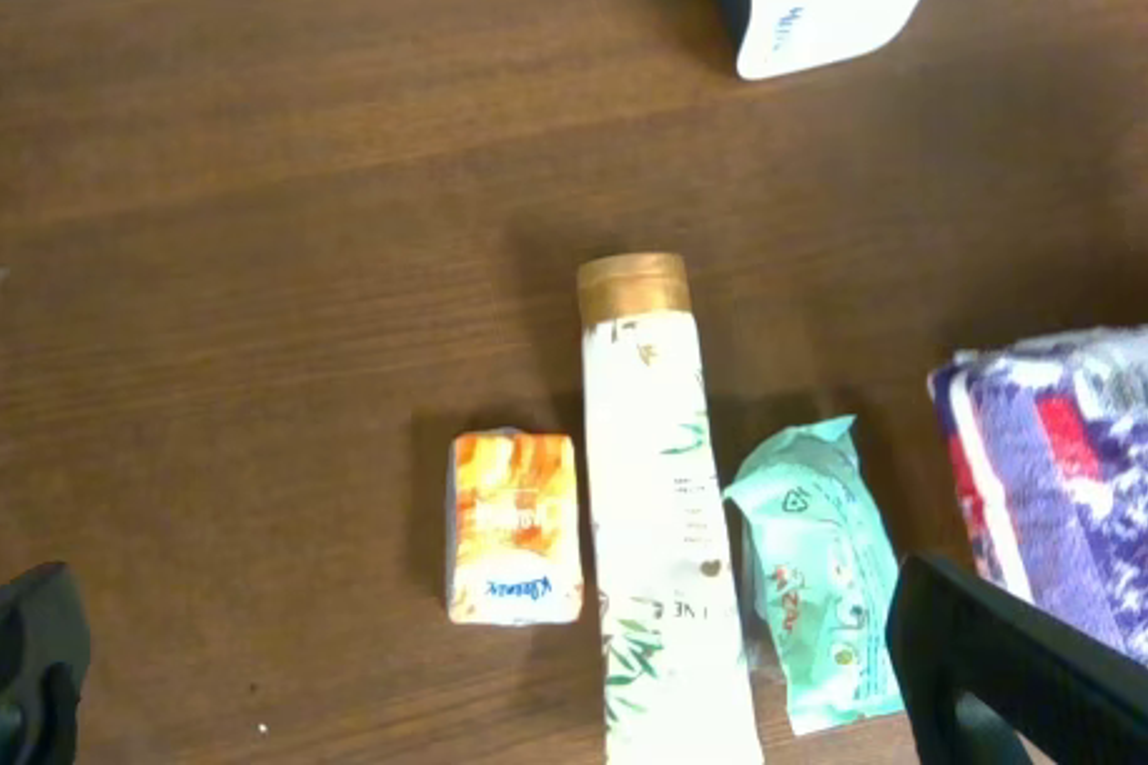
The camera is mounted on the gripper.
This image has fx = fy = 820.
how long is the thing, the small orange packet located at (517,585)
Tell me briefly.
It comes to about 0.077 m.
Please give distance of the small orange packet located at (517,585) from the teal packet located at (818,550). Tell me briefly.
roughly 0.119 m
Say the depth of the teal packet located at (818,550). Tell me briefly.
Around 0.313 m.
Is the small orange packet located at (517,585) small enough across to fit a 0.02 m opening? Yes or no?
No.
